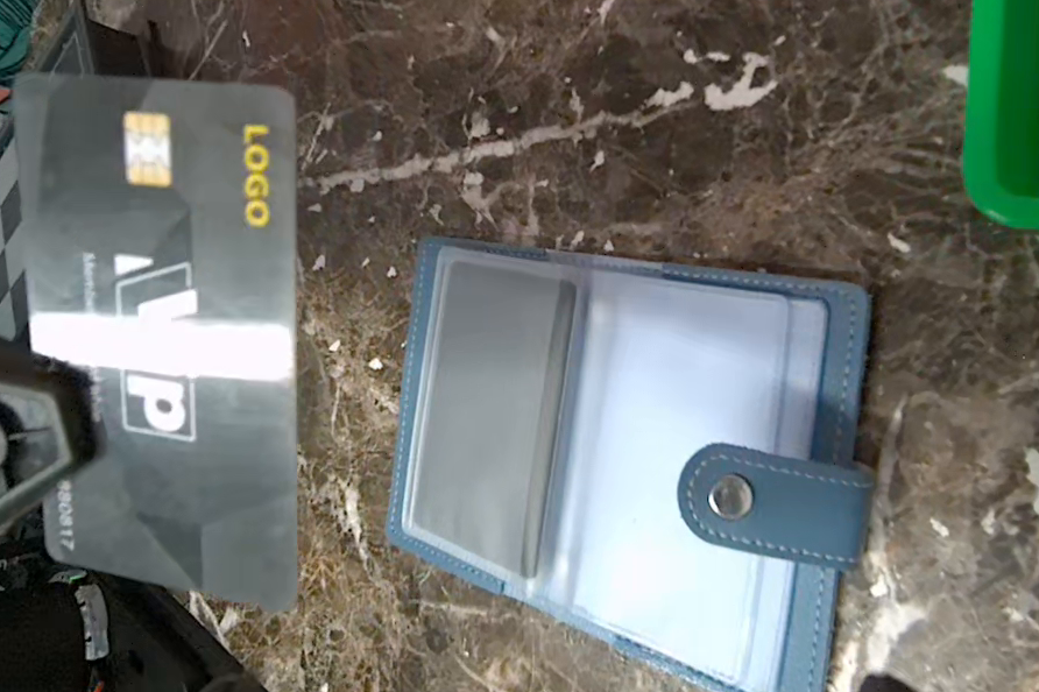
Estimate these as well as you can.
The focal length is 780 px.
Which is the smaller physical object here, the open card holder seen at (649, 397) or the black VIP card seen at (177, 226)? -> the black VIP card
Imagine the robot picked up the open card holder seen at (649, 397) and placed it at the black VIP card seen at (177, 226). Would it have moved the object closer to the camera or farther from the camera? -> closer
In the photo, does the black VIP card seen at (177, 226) lie right or left of the open card holder seen at (649, 397)? -> left
